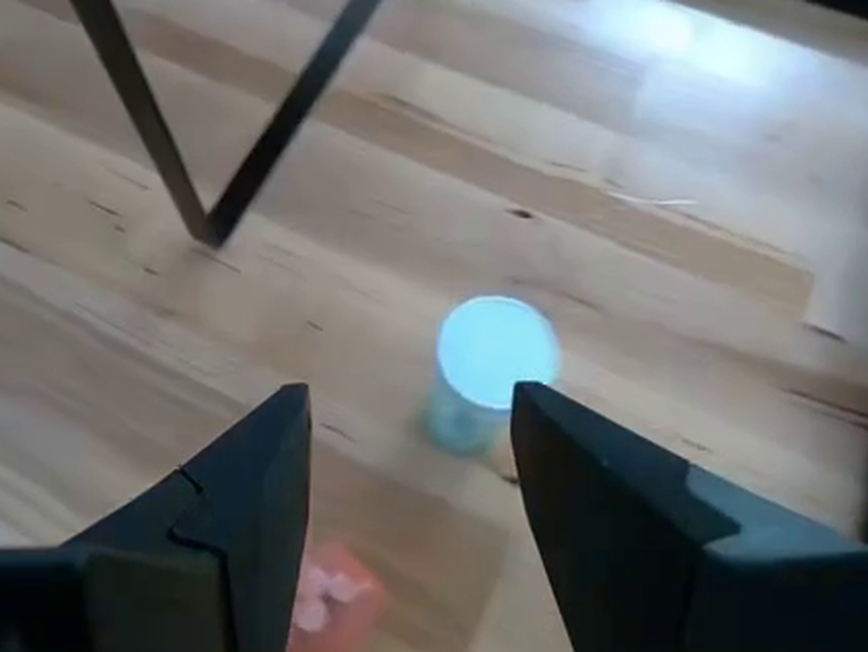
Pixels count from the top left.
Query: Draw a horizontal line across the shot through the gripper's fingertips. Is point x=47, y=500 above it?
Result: No.
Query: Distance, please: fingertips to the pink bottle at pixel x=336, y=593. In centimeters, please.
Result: 9.7 cm.
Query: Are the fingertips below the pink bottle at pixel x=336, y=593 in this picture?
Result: No.
